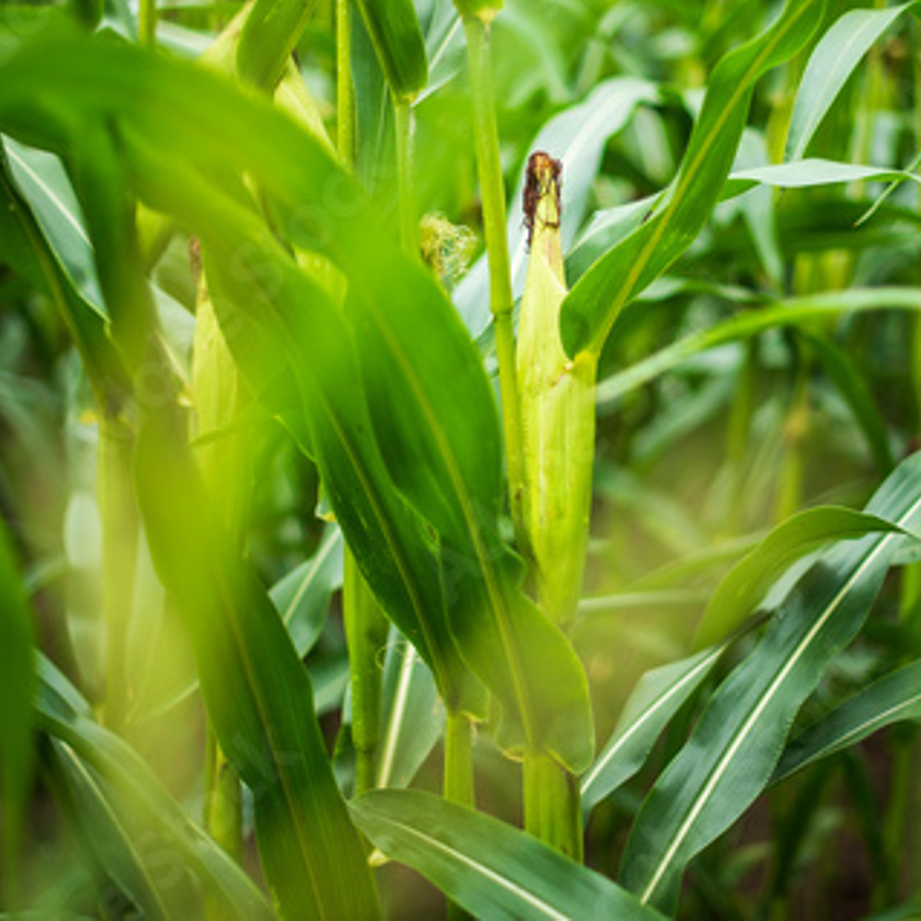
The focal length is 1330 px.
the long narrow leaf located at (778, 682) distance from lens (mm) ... 906
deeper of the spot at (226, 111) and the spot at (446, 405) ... spot at (446, 405)
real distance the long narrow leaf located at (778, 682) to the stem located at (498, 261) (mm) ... 348
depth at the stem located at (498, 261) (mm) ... 779
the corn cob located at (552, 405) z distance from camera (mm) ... 804
